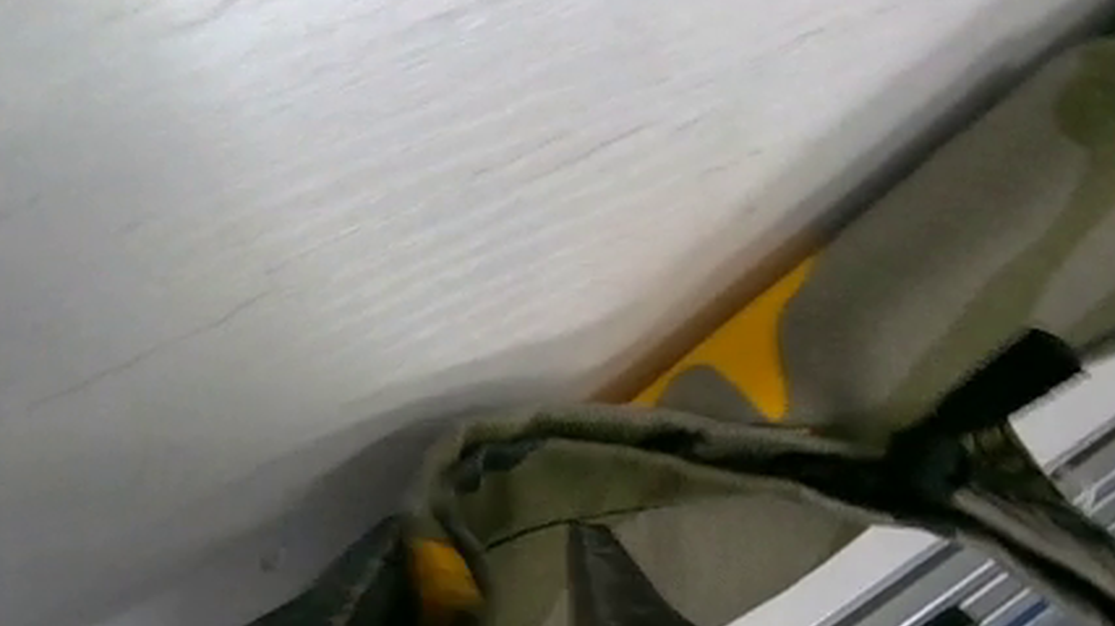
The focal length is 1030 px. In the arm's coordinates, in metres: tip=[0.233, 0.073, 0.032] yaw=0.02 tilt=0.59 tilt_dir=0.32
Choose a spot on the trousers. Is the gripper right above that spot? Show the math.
Trousers: at (1069, 191)
Spot straight below the gripper: (491, 547)
Gap right in the image ≈ 0.104 m
Gap up in the image ≈ 0.032 m
Image right, in the arm's axes = (cos(yaw), sin(yaw)) = (cos(0.02), sin(0.02)) = (1.000, 0.020)
Image up, in the arm's axes = (-sin(yaw), cos(yaw)) = (-0.020, 1.000)
Move = gap right × image right + gap up × image up = 0.104 × (1.000, 0.020) + 0.032 × (-0.020, 1.000) = (0.103, 0.034) m
Target = tip + move = (0.233, 0.073) + (0.103, 0.034) = (0.336, 0.107) m
Distance to move = √(0.103² + 0.034²) = 0.108 m
Lined up (within 0.02 m)? 0.108 ≥ 0.02, so no
